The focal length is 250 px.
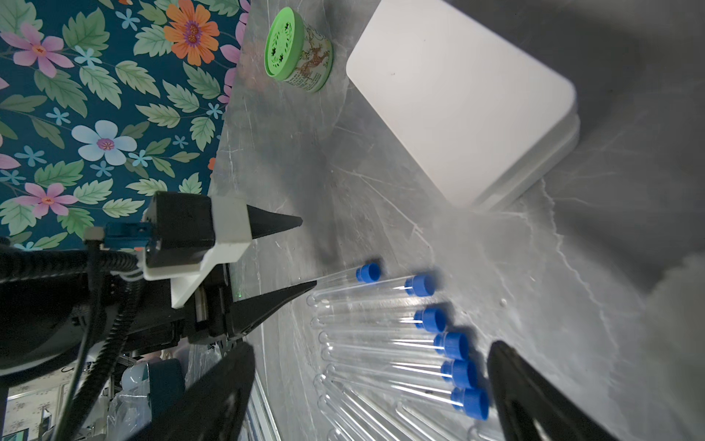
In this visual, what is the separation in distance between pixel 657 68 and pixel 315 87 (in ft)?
0.91

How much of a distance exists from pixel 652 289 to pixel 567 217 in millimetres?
44

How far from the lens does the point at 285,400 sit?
31.0 centimetres

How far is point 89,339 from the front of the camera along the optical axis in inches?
6.13

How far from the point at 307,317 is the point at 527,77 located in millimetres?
284

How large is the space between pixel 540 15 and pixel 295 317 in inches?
13.38

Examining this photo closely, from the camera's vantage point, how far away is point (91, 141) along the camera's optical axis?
1.633 feet

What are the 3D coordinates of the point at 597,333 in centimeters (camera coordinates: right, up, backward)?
(11.8, -5.6, -12.5)

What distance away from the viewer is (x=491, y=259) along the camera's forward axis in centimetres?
16.1

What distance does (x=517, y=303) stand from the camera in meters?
0.15

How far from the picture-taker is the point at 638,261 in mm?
118

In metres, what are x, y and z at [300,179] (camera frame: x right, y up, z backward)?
(-0.082, 0.043, -0.321)

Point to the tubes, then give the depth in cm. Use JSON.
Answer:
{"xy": [380, 343], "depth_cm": 21.6}

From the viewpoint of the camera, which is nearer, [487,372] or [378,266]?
[487,372]

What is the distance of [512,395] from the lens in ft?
0.27

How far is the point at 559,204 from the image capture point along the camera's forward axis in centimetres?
14.0

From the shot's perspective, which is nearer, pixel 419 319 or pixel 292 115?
pixel 419 319

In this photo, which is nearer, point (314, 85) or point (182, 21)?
point (314, 85)
